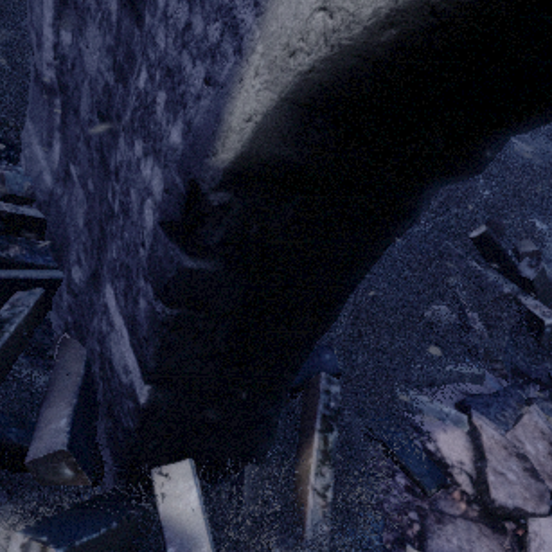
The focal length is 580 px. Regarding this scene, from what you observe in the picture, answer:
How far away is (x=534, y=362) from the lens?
5.48 meters

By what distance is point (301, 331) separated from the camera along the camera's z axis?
2.39 meters

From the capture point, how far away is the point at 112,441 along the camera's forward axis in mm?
2690

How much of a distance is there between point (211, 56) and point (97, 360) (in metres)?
1.74

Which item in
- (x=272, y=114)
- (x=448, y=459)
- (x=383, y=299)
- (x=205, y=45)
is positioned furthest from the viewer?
(x=383, y=299)

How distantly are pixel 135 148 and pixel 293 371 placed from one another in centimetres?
118

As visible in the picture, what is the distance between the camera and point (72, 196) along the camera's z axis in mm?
3556

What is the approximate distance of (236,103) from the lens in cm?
161

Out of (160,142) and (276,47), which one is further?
(160,142)

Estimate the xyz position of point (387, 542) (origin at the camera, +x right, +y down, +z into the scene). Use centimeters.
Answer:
(66, 160, 336)

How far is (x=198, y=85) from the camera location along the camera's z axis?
1.85m

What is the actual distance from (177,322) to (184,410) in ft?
1.76

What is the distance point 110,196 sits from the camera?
2706mm

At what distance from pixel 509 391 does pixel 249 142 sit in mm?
4009

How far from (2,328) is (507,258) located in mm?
5156

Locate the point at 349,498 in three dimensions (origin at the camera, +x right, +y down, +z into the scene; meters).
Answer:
(0.41, 1.27, 3.20)

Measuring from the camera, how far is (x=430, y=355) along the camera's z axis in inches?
176

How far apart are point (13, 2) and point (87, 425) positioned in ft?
23.1

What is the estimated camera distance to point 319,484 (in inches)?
119

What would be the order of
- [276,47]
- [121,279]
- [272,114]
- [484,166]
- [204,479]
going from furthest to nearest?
[204,479], [121,279], [484,166], [272,114], [276,47]

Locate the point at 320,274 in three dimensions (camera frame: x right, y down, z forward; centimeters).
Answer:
(15, 1, 227)

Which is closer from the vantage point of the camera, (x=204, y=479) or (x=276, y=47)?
(x=276, y=47)

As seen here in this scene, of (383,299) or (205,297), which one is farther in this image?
(383,299)
